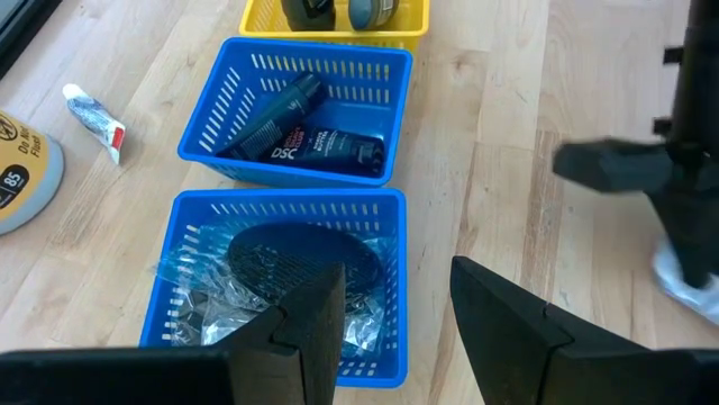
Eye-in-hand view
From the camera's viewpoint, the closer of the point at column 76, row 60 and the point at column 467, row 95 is the point at column 467, row 95.
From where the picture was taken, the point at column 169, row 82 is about 0.357 m away.
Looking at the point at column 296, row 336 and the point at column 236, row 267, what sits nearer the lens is the point at column 296, row 336.
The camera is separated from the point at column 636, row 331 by 0.235 m.
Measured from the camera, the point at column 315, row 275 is 0.207 m away.
